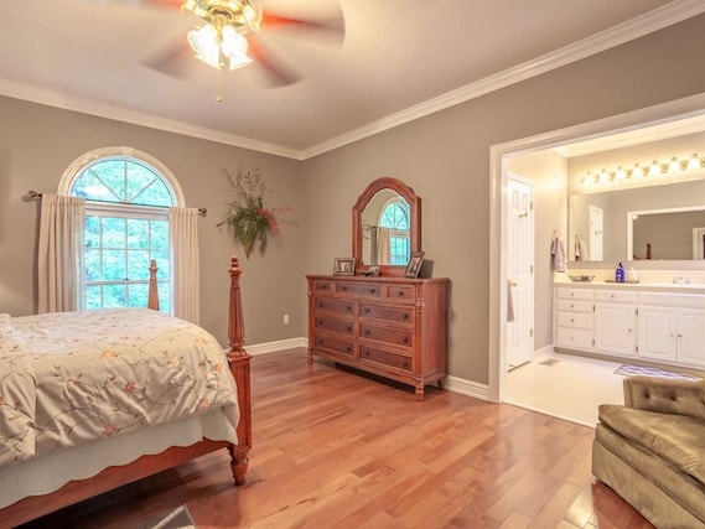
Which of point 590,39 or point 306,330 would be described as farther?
point 306,330

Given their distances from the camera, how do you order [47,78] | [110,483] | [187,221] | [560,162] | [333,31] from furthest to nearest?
1. [560,162]
2. [187,221]
3. [47,78]
4. [333,31]
5. [110,483]

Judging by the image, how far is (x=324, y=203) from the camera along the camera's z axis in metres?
4.91

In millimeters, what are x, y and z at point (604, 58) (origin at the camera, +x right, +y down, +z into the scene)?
(1719, -1411, 2639)

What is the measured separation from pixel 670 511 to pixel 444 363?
77.4 inches

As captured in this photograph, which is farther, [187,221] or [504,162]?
[187,221]

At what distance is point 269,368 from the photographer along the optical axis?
4.08 meters

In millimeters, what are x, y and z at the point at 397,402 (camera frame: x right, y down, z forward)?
(370, 1164, 3167)

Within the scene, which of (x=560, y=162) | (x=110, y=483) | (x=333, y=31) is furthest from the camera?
(x=560, y=162)

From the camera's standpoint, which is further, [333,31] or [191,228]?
[191,228]

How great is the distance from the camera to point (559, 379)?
383 centimetres

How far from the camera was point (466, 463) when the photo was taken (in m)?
2.21

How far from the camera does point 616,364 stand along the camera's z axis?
14.3ft

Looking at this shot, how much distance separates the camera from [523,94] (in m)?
3.03

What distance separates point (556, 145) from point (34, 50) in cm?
391

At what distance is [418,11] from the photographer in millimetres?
2303

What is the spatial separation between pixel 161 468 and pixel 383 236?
9.81 ft

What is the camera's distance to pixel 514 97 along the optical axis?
3083 mm

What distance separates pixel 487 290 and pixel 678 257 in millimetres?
2696

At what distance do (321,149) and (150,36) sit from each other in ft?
8.51

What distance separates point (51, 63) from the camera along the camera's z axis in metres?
2.76

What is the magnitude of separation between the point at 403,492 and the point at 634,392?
1.33 meters

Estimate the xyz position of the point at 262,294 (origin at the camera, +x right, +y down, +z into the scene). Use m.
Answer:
(-1.19, 0.39, 4.82)
